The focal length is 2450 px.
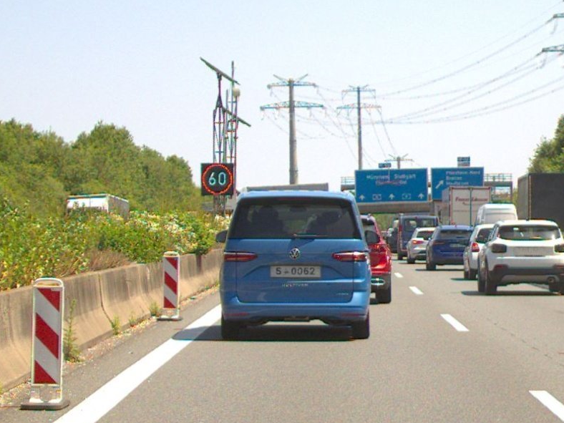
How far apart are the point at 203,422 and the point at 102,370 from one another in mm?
6134

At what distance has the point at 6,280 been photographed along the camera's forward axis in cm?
2196

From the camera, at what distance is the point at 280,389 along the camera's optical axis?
69.9ft

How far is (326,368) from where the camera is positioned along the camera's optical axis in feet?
80.2

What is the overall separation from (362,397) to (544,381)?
2.75m

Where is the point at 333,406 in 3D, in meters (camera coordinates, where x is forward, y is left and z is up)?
(19.62, -0.41, -1.55)

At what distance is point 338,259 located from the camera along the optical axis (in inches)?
1187

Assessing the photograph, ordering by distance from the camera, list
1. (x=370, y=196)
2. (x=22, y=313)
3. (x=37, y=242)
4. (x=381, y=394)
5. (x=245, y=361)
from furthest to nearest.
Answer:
(x=370, y=196), (x=245, y=361), (x=37, y=242), (x=22, y=313), (x=381, y=394)

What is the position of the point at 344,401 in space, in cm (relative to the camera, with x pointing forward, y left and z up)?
(2025, -52, -156)

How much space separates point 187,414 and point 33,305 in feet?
15.9

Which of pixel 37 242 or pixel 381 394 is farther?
pixel 37 242

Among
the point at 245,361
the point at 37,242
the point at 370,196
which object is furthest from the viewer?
the point at 370,196

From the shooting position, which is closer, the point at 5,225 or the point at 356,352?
the point at 5,225

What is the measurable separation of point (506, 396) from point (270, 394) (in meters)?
2.06

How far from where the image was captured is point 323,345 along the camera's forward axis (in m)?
28.6

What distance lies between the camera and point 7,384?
1991 cm

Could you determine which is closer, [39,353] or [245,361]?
[39,353]

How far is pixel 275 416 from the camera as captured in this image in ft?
61.0

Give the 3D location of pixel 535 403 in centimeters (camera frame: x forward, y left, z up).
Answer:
(1975, -205, -154)

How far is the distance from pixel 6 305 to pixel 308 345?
7726mm

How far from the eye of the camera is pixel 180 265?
42263mm

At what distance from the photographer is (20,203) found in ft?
90.4

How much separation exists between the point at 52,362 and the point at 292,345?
18.9 ft
